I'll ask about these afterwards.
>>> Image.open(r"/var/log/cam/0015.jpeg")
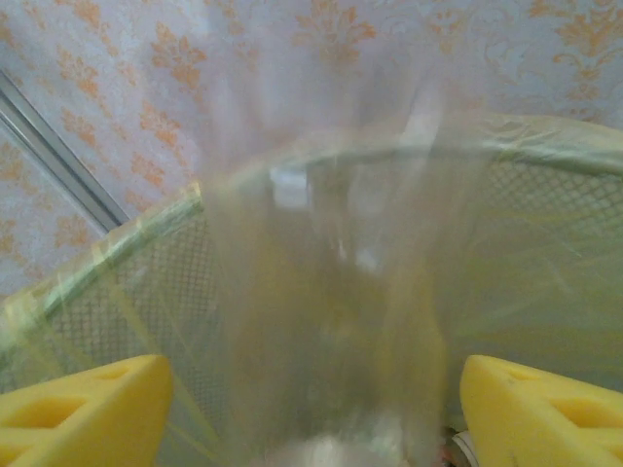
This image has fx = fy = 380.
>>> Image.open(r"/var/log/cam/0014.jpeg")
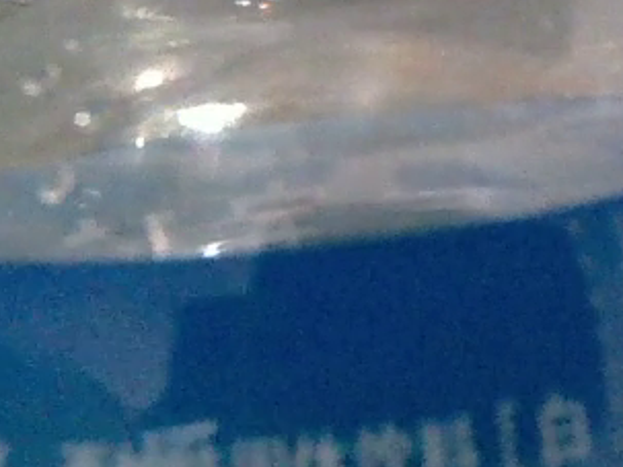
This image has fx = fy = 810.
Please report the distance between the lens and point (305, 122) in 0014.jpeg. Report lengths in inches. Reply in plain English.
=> Point (305, 122) in 0014.jpeg has a depth from the camera of 2.8in.
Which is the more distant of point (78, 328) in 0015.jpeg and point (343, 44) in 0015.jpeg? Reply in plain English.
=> Between point (78, 328) in 0015.jpeg and point (343, 44) in 0015.jpeg, the object deeper in the scene is point (343, 44) in 0015.jpeg.
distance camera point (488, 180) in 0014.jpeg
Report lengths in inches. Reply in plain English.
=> Looking through the camera, point (488, 180) in 0014.jpeg is about 2.7in away.
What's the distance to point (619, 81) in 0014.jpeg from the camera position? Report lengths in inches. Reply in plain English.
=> The distance from the camera to point (619, 81) in 0014.jpeg is 2.8in.
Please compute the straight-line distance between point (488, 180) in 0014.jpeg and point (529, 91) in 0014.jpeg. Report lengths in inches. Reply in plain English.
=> Taking depth into account, point (488, 180) in 0014.jpeg and point (529, 91) in 0014.jpeg are 0.4in apart.
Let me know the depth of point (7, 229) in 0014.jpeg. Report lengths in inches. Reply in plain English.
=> The z-distance from the camera to point (7, 229) in 0014.jpeg is 2.9in.
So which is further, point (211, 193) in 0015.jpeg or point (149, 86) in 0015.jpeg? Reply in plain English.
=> Ranking point (211, 193) in 0015.jpeg and point (149, 86) in 0015.jpeg by depth, the farther comes out as point (149, 86) in 0015.jpeg.
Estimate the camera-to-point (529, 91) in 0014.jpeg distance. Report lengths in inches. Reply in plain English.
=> Seen from the camera, point (529, 91) in 0014.jpeg lies at a depth of 2.8in.
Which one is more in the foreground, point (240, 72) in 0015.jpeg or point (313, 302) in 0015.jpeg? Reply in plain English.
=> Depth-wise, of point (240, 72) in 0015.jpeg and point (313, 302) in 0015.jpeg, the nearer is point (313, 302) in 0015.jpeg.
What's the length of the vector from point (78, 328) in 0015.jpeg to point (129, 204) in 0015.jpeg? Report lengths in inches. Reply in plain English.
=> Point (129, 204) in 0015.jpeg lies at a distance from point (78, 328) in 0015.jpeg of about 18.0in.
